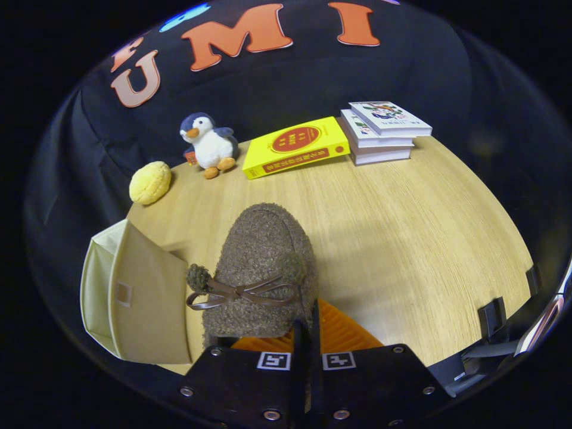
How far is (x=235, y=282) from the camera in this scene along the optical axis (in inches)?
4.90

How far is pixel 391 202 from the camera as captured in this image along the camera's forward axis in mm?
342

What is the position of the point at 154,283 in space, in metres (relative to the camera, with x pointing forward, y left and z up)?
(0.248, 0.221, -0.125)

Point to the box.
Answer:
(136,298)

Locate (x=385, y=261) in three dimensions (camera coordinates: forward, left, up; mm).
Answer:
(275, -157, -86)

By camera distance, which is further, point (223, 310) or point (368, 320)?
point (368, 320)

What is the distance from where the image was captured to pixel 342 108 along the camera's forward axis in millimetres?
598

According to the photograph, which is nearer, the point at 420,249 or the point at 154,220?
the point at 420,249

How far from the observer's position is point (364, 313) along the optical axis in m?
0.233

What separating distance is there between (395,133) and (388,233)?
0.283 m

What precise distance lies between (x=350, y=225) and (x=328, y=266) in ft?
0.311

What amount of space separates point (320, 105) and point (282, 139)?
0.269 m

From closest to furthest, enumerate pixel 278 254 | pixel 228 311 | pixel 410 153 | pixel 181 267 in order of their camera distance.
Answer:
pixel 228 311, pixel 278 254, pixel 181 267, pixel 410 153

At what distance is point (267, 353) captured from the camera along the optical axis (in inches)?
2.57

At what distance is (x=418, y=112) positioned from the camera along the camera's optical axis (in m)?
0.535

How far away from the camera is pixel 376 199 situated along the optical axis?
35.6 cm

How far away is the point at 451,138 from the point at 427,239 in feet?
2.406

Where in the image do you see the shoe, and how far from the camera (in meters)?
(261, 268), 0.130 meters

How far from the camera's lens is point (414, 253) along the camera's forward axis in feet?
0.873

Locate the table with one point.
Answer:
(395, 226)
